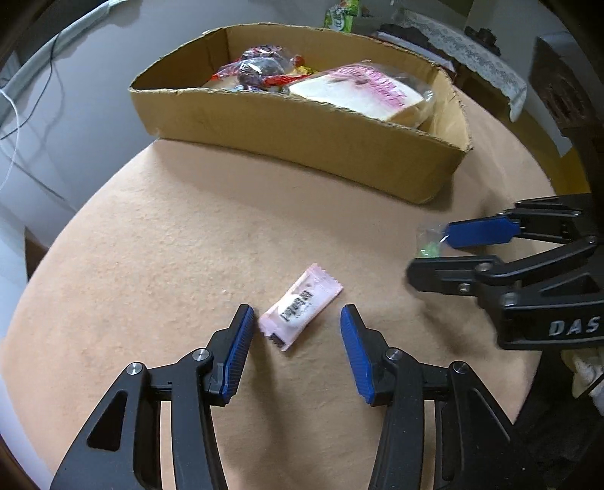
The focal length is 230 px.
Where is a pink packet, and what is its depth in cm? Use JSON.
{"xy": [300, 311], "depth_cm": 11.9}
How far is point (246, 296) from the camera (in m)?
0.123
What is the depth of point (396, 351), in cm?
7.7
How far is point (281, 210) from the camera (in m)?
0.144
